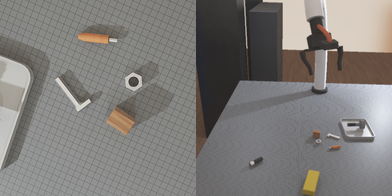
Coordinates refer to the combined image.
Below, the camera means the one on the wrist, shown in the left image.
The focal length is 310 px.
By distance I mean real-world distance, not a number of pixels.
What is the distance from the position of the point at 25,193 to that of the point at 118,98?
0.171 metres

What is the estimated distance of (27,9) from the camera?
0.378m

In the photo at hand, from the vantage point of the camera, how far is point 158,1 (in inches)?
14.11

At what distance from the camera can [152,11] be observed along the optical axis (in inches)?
14.20

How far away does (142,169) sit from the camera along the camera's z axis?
38.4 cm

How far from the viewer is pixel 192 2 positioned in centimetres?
35.4

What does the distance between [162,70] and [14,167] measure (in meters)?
0.222

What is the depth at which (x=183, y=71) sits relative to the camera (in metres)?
0.364

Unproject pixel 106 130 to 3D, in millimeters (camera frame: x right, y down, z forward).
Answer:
(10, 41, 384)

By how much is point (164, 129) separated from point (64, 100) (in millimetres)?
128

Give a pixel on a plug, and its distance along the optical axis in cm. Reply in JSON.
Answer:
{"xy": [96, 38], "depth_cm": 36.2}

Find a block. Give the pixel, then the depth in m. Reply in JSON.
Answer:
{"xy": [121, 121], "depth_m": 0.356}

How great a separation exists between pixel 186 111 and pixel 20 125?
20.6cm

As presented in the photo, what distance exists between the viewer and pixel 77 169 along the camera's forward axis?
0.394 meters

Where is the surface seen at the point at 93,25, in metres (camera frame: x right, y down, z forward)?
(-0.005, -0.086, 0.371)

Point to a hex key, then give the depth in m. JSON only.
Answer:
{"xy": [72, 96], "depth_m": 0.376}

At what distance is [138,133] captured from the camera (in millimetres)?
380

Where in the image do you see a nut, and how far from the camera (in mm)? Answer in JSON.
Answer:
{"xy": [132, 87], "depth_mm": 364}
